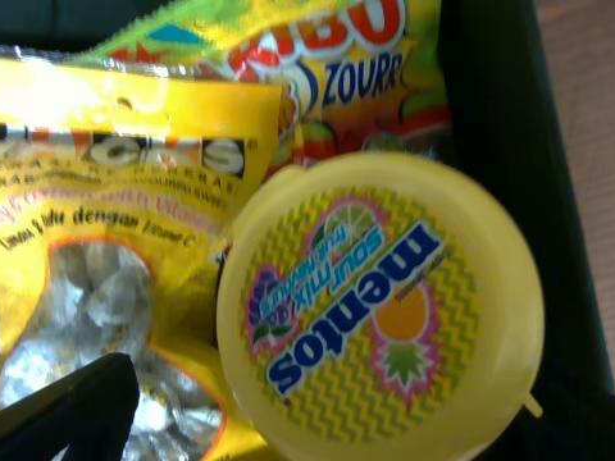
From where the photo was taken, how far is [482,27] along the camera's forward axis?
0.13 metres

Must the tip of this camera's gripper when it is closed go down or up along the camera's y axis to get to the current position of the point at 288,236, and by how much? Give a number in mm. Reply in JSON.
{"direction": "up", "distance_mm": 33}

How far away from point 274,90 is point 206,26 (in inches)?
1.34

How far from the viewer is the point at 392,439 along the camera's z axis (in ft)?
0.24

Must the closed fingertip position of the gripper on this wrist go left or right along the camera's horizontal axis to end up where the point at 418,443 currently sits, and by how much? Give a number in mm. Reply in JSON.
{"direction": "right", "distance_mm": 17}

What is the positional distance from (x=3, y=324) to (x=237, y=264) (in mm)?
103

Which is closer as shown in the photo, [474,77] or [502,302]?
[502,302]

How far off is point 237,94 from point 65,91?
0.184 ft

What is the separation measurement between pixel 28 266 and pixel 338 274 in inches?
4.12

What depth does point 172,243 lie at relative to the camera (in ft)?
0.44

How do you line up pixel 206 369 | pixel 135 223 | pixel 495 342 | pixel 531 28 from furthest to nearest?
pixel 206 369 > pixel 135 223 > pixel 531 28 > pixel 495 342

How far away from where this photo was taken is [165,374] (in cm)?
13.3

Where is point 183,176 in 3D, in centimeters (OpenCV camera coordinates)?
(-3.9, -1.7, 13.4)

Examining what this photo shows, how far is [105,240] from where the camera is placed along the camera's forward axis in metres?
0.11

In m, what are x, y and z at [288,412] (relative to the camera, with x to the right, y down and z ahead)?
(-0.004, 0.036, 0.081)

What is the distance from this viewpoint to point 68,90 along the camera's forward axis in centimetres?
14.0

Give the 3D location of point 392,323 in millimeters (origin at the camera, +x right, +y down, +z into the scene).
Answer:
(16, 17, 76)

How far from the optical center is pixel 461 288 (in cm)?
7.2

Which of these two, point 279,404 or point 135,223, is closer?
point 279,404

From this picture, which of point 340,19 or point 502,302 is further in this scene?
point 340,19

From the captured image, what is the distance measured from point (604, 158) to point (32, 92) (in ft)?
0.69

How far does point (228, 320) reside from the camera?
0.09 meters

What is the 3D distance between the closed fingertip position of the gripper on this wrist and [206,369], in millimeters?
60

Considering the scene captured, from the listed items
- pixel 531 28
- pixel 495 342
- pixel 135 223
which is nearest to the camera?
pixel 495 342

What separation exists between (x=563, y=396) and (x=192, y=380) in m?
0.10

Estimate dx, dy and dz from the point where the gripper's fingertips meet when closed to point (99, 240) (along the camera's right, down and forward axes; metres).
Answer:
(-0.058, -0.031, 0.016)

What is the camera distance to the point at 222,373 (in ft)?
0.47
